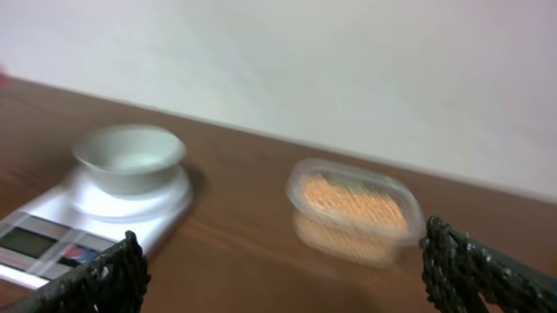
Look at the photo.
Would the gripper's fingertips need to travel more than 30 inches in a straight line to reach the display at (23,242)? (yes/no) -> No.
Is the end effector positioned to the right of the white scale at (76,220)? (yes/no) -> Yes.
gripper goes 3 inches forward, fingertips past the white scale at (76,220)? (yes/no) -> No.
